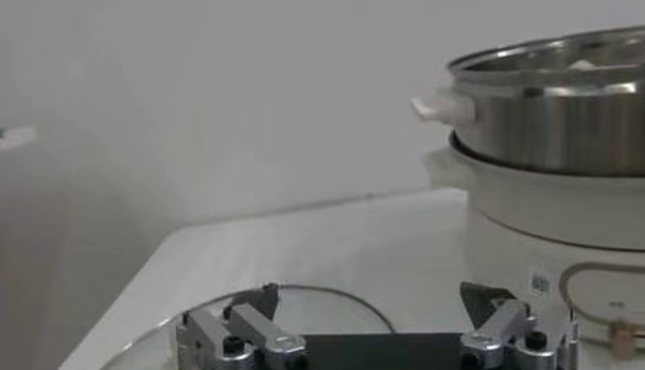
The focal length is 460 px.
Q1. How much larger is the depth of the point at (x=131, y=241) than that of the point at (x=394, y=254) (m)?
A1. 0.221

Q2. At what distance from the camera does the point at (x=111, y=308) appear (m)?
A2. 0.545

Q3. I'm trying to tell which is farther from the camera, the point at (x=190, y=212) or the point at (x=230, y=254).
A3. point at (x=190, y=212)

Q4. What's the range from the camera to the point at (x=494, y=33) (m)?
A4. 0.648

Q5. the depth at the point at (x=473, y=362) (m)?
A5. 0.153

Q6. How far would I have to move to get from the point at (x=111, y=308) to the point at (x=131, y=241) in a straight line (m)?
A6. 0.237

